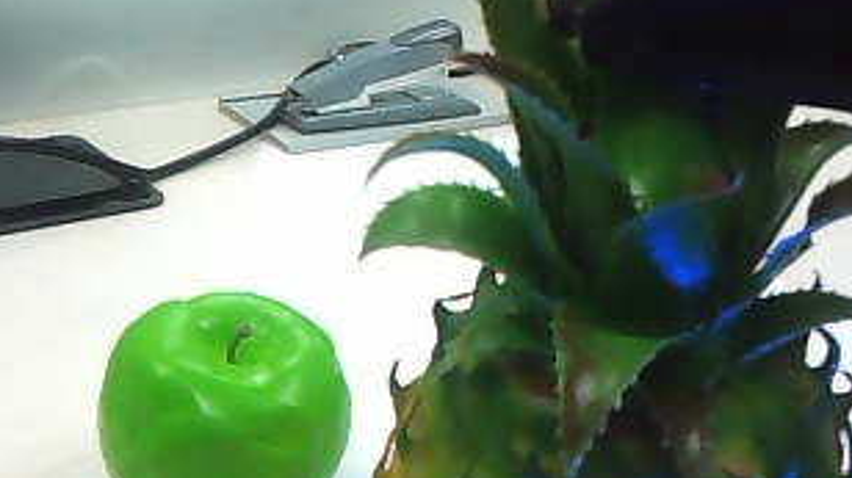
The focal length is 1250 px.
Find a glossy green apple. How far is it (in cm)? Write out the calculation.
Pixel: (225, 402)
Edges: (100, 422), (347, 422)
Apparent span = 347 - 100 = 247 px
Actual span: about 7.5 cm
Depth = focal length * actual span / apparent span = 1250 * 7.5 / 247 = 38.0 cm
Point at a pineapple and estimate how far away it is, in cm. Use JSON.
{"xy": [623, 468], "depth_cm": 23.4}
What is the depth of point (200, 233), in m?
0.619
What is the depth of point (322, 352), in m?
0.390
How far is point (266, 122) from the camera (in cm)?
75.8
